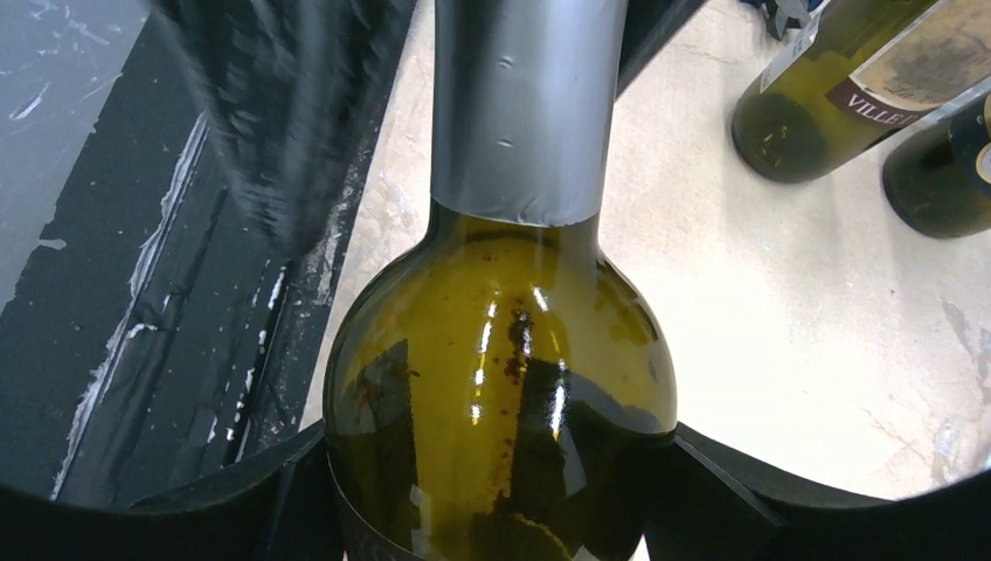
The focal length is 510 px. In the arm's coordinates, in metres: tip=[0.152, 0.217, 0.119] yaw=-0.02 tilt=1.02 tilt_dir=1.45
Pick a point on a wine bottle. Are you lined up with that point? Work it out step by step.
Wine bottle: pixel (500, 386)
Where the gripper would land if lowered straight down: (496, 411)
Gap right in the image ≈ -0.010 m
Gap up in the image ≈ 0.002 m
Image right, in the arm's axes = (cos(yaw), sin(yaw)) = (cos(-0.02), sin(-0.02)) = (1.000, -0.020)
Image up, in the arm's axes = (-sin(yaw), cos(yaw)) = (0.020, 1.000)
Move = gap right × image right + gap up × image up = -0.010 × (1.000, -0.020) + 0.002 × (0.020, 1.000) = (-0.010, 0.002) m
New position = tip + move = (0.152, 0.217) + (-0.010, 0.002) = (0.142, 0.219) m
Length of the move = √((-0.010)² + 0.002²) = 0.010 m
Lined up (within 0.02 m)? 0.010 < 0.02, so yes
